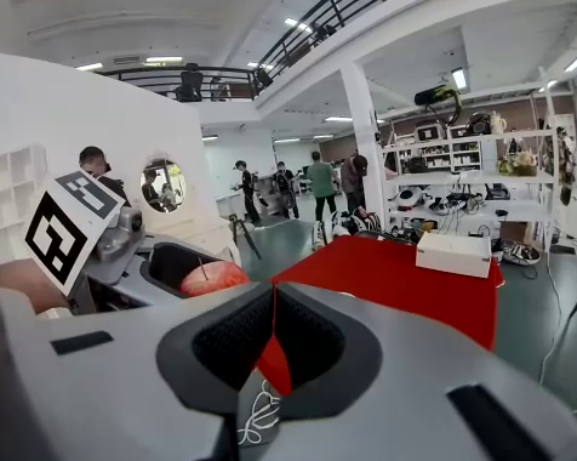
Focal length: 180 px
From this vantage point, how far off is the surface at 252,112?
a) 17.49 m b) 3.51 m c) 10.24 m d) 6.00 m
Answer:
b)
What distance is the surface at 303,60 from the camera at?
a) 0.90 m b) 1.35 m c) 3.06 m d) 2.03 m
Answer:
d)
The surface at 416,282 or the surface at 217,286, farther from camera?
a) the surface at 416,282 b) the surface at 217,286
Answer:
a)
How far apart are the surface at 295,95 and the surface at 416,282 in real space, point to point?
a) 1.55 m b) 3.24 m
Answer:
b)
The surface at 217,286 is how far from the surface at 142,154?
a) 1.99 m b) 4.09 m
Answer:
a)
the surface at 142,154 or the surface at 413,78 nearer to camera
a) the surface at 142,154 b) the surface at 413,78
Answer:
a)
